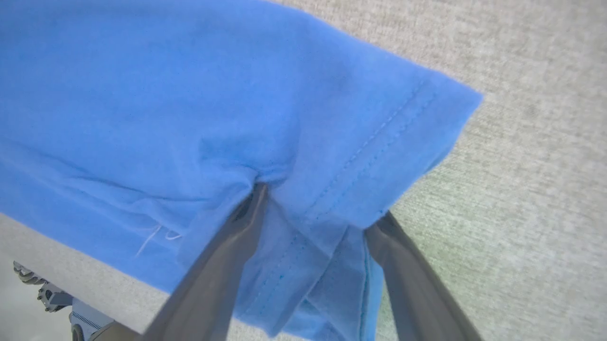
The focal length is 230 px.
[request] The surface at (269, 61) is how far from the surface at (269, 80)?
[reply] 0.7 cm
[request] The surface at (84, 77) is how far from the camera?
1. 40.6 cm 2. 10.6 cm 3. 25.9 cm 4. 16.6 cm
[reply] 2
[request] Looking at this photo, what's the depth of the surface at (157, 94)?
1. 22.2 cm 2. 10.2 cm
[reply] 2
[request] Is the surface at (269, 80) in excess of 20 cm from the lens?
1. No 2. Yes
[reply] 1
